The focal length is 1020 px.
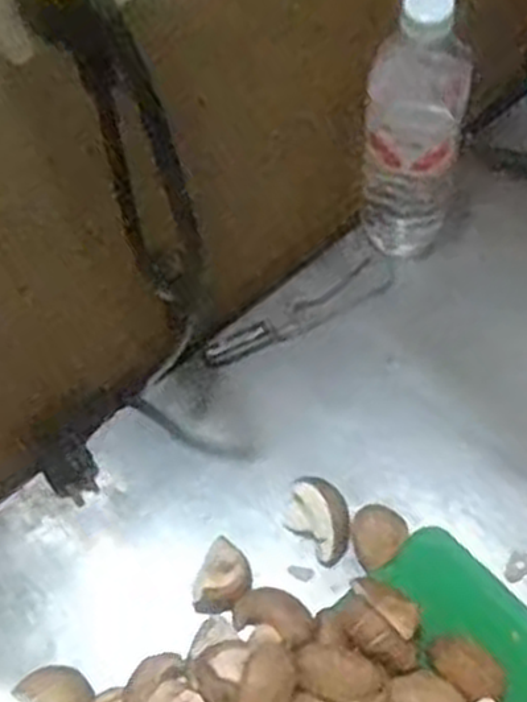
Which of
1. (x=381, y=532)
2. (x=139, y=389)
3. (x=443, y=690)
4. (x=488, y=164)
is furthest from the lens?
(x=488, y=164)

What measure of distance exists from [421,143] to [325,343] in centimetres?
17.2

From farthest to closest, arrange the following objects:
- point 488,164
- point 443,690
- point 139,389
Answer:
point 488,164
point 139,389
point 443,690

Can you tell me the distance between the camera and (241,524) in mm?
749

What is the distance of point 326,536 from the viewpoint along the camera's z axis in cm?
71.2

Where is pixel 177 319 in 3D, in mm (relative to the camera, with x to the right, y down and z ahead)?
(-68, -23, 815)

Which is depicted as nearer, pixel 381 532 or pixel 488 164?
pixel 381 532

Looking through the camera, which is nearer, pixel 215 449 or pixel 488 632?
pixel 488 632

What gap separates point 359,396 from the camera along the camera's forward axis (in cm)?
79.0

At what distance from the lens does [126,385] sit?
792 millimetres

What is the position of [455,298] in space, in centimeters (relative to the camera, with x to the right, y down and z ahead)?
(15.2, -4.0, 82.6)

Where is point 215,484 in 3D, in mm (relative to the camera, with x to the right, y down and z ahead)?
(-36, 101, 761)

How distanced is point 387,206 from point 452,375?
0.147 m

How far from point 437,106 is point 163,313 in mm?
254

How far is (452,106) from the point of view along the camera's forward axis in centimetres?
73.3

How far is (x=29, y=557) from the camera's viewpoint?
2.437 ft

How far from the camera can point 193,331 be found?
817 mm

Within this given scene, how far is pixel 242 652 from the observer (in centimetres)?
65.3

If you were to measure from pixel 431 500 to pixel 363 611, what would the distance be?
0.483 feet

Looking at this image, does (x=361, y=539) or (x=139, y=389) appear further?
(x=139, y=389)

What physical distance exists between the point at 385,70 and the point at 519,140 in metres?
0.248

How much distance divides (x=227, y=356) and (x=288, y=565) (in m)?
0.176

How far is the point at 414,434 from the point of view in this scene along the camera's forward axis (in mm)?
770
